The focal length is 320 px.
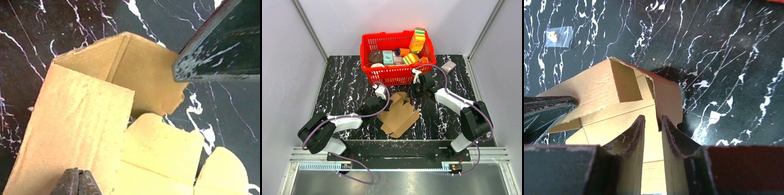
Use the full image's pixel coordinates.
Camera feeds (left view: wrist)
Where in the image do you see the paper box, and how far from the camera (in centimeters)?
[80,121], 16.2 centimeters

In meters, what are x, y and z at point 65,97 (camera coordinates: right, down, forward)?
(-0.034, 0.000, 0.166)

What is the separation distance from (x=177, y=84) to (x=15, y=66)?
134mm

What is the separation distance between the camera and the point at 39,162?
14.5 cm

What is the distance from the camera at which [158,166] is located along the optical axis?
27.8 centimetres

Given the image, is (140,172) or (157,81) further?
(140,172)

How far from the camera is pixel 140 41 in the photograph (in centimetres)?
20.0

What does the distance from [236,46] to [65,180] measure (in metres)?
0.115

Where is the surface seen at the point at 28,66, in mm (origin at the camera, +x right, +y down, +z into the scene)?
(-87, -27, 269)

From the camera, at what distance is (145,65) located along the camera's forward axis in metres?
0.216

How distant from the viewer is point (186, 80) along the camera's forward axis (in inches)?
7.69

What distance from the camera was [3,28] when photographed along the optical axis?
10.85 inches

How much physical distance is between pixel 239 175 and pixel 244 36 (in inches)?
6.99

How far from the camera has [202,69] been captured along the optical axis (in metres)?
0.189

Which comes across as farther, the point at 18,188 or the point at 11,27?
the point at 11,27

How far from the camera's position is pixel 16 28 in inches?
11.08

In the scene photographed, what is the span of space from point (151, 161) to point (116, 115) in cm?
11.8

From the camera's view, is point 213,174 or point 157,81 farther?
point 213,174
